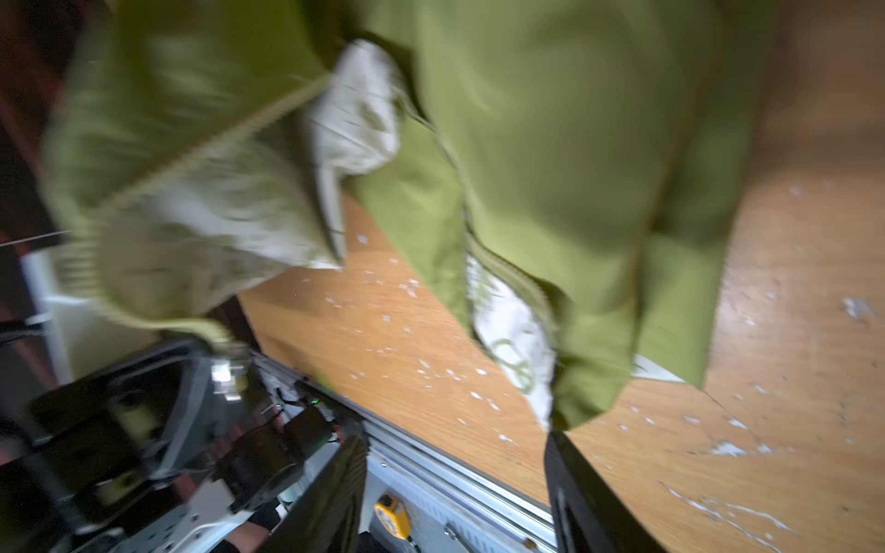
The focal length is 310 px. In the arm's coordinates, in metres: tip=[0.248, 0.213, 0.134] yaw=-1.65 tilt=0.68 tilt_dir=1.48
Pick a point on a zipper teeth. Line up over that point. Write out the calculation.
Zipper teeth: pixel (84, 273)
Spot straight below the gripper: (535, 341)
Offset right in the image ≈ -0.114 m
Offset up in the image ≈ 0.041 m
Image right, in the arm's axes = (cos(yaw), sin(yaw)) = (cos(-1.65), sin(-1.65)) = (-0.079, -0.997)
Image up, in the arm's axes = (-sin(yaw), cos(yaw)) = (0.997, -0.079)
Move = offset right × image right + offset up × image up = -0.114 × (-0.079, -0.997) + 0.041 × (0.997, -0.079) = (0.050, 0.110) m
Target = tip + move = (0.248, 0.213) + (0.050, 0.110) = (0.298, 0.323) m
Distance to move = √(0.050² + 0.110²) = 0.121 m
Lined up before the move (within 0.02 m)? 0.121 ≥ 0.02, so no
